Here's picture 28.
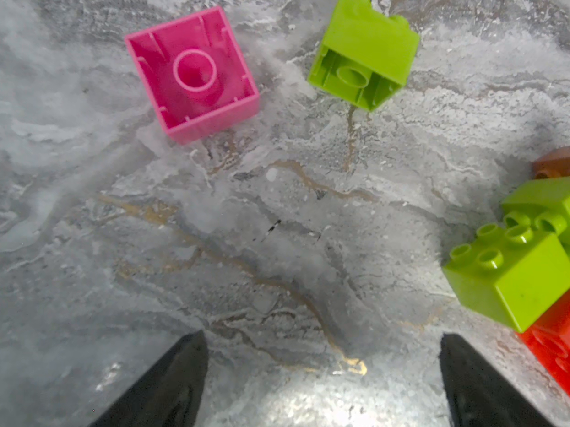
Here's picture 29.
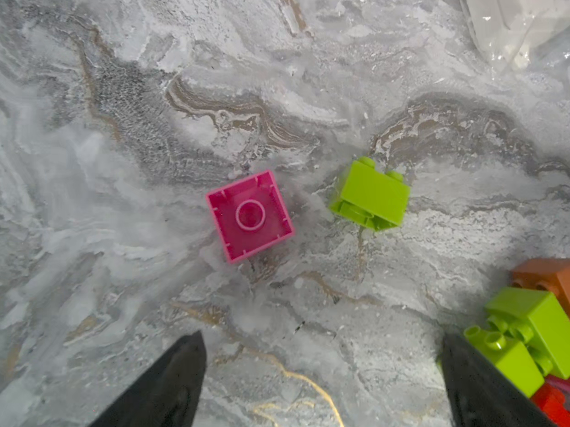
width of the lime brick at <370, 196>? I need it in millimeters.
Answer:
34 mm
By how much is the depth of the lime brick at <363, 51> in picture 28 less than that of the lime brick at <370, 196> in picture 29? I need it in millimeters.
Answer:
42 mm
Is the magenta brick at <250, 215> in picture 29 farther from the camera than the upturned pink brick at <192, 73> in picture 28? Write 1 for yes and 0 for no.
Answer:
1
